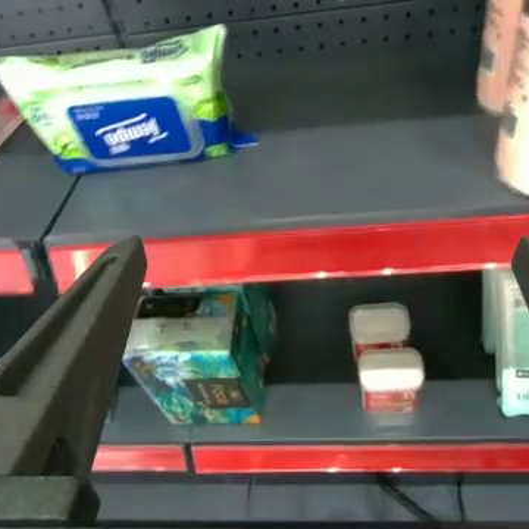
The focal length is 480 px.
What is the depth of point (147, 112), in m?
0.395
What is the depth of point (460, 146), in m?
0.408
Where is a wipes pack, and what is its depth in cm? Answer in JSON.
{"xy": [121, 96], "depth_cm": 38.6}
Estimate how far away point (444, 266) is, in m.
0.363
